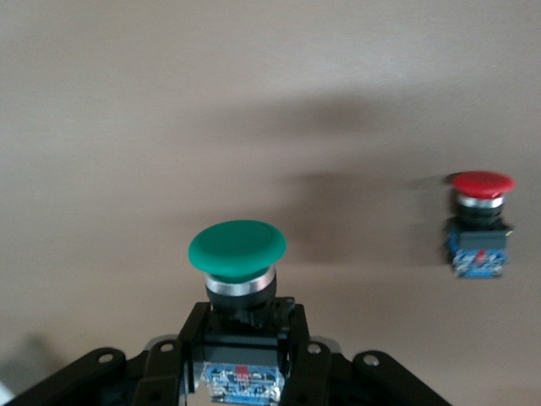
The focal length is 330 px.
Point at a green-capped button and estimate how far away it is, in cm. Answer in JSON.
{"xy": [235, 249], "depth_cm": 12.7}
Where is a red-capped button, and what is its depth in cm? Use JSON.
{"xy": [478, 183], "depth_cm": 23.3}
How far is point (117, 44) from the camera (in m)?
0.275
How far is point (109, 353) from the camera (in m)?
0.112
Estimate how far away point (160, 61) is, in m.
0.273
